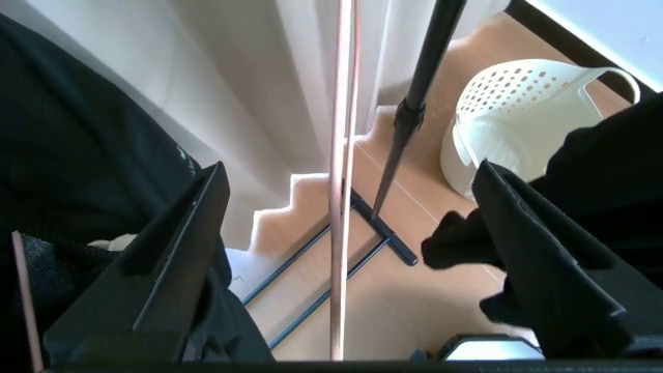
The spot at pixel [197, 29] nearer to the lens than the spot at pixel [501, 36]? (yes/no) Yes.
I want to know how far the spot at pixel [114, 74] is from the camera. 34.9 cm.
Is the spot at pixel [438, 168] less than 80 cm out from the lens? (yes/no) No.
How much distance separates the camera from the spot at pixel [401, 80]? 103.8 cm.
Please tell me the depth of the spot at pixel [248, 276] as seen from the camera. 111.8 cm.
